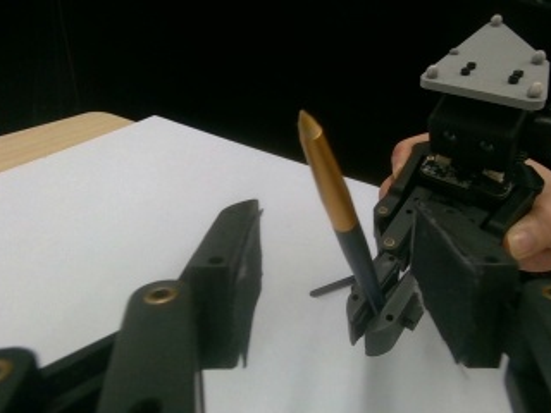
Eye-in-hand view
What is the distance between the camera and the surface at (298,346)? 268 millimeters.
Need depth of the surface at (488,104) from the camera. 178 millimeters.
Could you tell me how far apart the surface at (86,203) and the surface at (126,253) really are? 83 millimeters.
